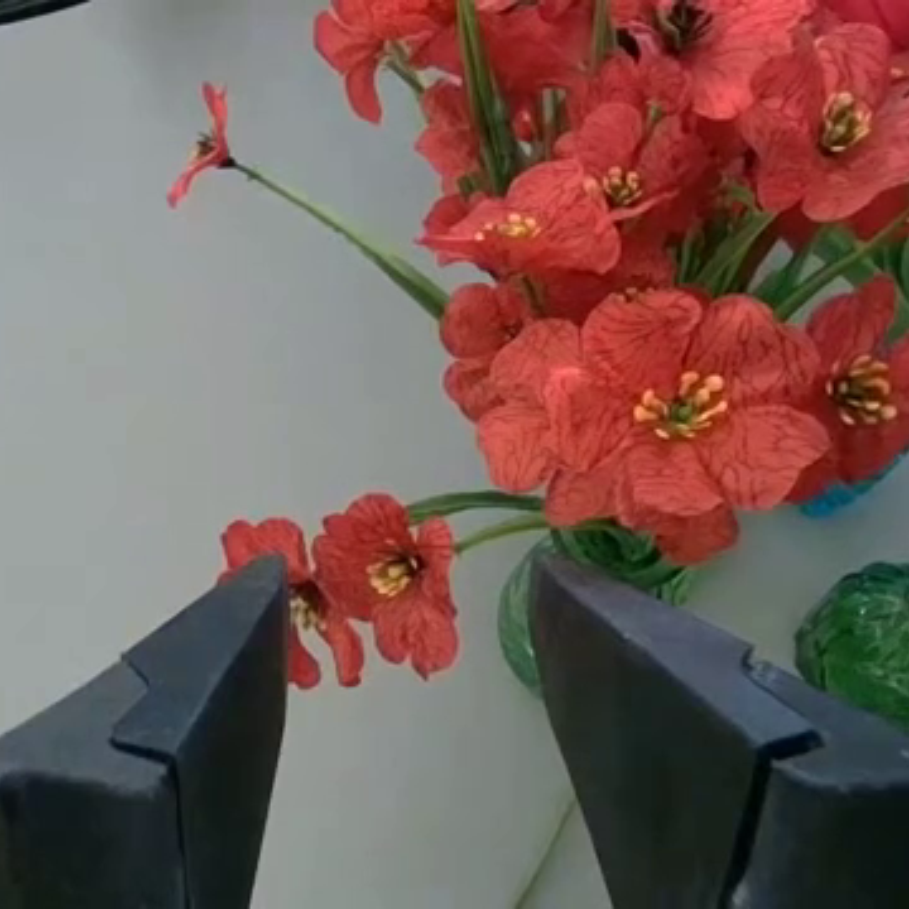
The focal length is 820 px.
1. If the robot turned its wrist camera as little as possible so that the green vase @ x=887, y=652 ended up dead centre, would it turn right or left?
Right.
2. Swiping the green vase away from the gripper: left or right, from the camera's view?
Right.
